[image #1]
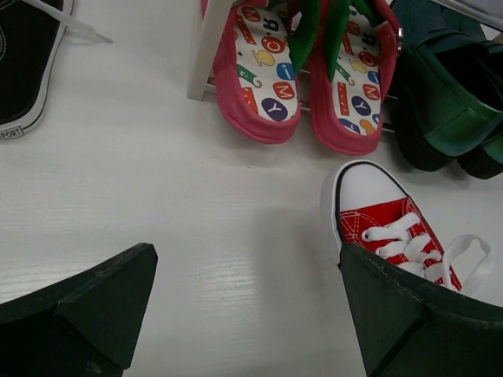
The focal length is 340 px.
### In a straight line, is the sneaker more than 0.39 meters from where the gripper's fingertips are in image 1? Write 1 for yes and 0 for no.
0

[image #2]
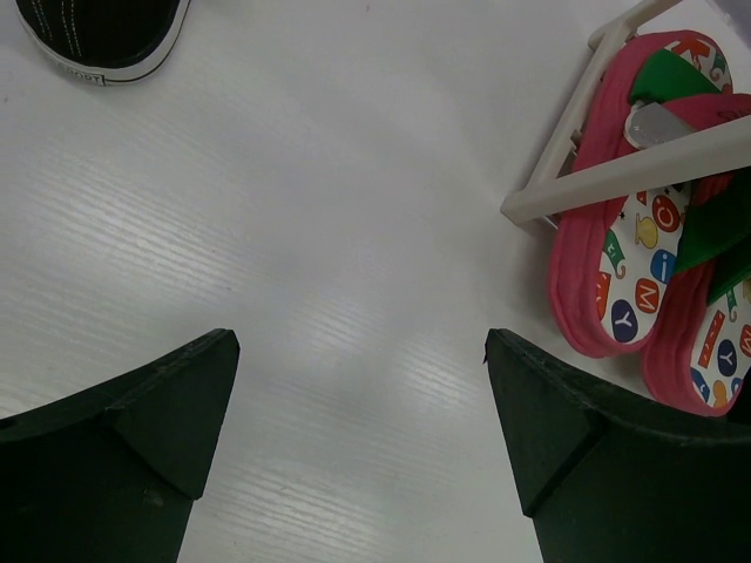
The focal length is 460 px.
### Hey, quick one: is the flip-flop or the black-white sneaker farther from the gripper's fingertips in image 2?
the flip-flop

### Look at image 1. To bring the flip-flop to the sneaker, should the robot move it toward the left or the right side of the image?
left

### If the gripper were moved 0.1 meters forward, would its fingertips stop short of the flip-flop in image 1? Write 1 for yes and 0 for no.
1

